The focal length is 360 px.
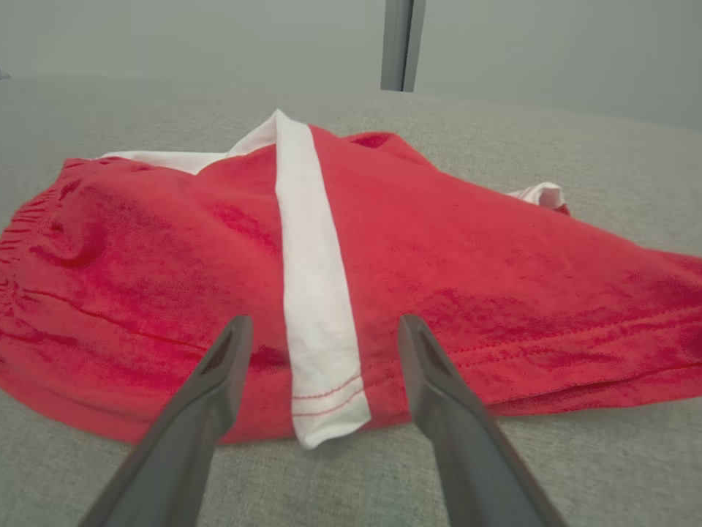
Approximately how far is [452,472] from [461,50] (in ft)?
2.160

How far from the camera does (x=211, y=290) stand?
127 millimetres

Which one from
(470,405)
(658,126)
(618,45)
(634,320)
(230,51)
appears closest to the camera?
(470,405)

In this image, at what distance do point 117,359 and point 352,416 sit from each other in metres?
0.088

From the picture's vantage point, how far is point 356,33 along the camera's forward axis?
24.72 inches

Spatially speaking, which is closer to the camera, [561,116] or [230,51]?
[561,116]

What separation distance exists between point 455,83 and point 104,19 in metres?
0.699

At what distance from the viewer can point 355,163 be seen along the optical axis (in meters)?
0.162

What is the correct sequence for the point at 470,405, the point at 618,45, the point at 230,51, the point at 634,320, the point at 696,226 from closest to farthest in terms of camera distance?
the point at 470,405, the point at 634,320, the point at 696,226, the point at 618,45, the point at 230,51

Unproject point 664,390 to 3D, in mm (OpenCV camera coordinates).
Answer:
(101, 41, 120)

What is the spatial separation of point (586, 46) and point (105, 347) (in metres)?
0.685

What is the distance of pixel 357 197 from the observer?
14.6 cm

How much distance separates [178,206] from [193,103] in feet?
0.784

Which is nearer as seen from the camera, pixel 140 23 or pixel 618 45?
pixel 618 45

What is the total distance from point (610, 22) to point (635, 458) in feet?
1.989

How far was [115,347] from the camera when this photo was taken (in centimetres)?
12.3

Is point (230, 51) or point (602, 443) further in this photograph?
point (230, 51)

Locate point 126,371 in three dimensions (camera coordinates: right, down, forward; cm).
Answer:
(-8.2, 3.9, 12.2)

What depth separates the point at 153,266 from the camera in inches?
5.15

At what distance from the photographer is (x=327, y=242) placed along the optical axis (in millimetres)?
133

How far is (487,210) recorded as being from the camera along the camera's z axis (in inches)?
5.57

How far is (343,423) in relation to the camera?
0.112m

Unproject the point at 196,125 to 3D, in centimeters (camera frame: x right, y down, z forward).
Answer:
(-12.6, -11.2, 29.1)
